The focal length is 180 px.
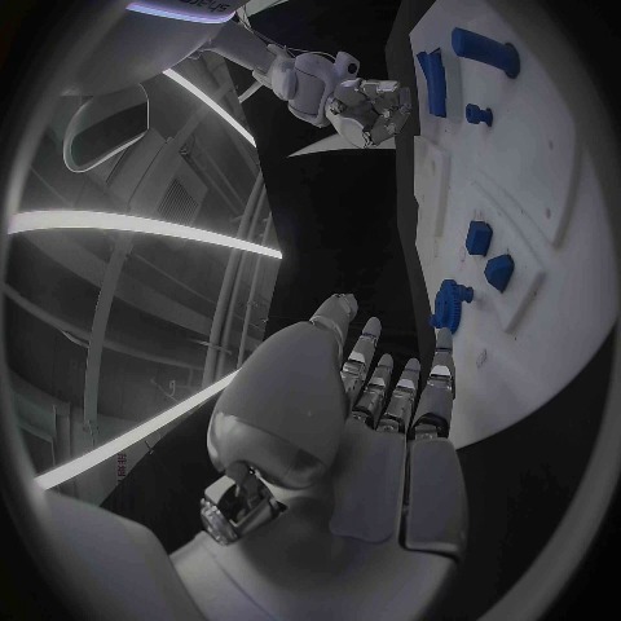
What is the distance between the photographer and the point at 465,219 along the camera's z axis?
0.425ft

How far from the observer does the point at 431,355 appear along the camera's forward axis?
0.274 m

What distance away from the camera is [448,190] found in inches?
6.21

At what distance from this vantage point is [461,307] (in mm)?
151

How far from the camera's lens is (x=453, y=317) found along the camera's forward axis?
0.155 meters
